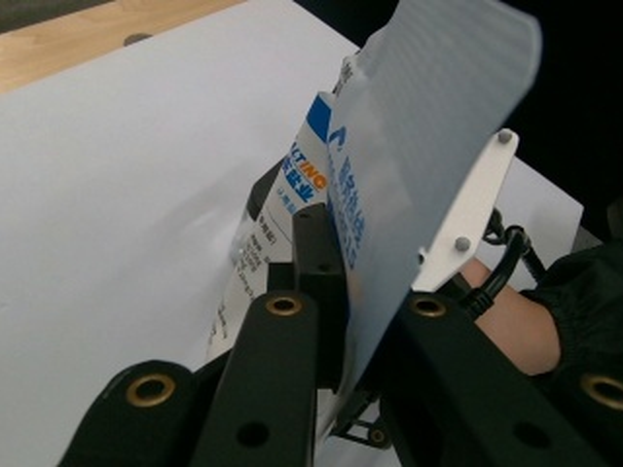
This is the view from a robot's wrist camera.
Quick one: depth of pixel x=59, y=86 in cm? 37 centimetres
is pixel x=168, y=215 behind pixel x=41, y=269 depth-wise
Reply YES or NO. YES
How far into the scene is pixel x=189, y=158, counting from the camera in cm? 37 centimetres
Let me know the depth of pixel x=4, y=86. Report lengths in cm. 37 centimetres
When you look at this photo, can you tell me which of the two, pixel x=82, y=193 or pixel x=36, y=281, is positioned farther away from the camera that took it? pixel x=82, y=193
